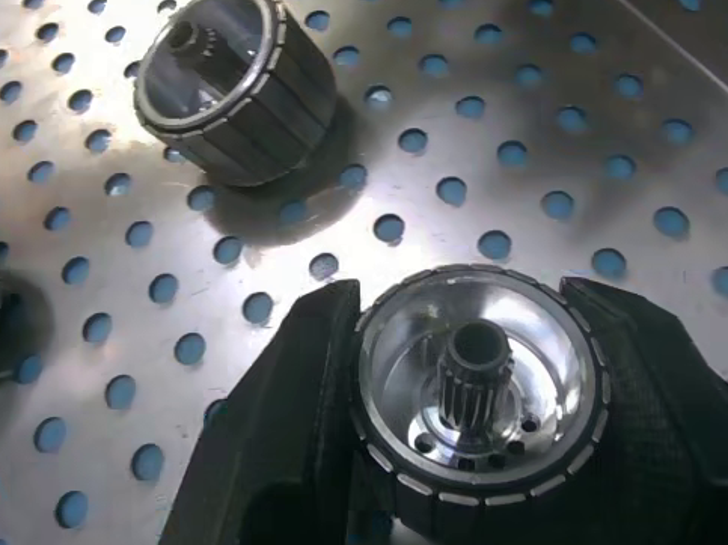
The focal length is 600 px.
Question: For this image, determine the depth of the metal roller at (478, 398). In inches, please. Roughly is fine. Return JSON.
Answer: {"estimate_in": 3}

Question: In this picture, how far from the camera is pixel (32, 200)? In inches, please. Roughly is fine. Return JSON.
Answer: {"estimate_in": 6}

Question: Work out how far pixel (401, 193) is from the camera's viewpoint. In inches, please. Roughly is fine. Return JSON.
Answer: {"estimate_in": 5}

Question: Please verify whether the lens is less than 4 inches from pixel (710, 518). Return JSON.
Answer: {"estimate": true}

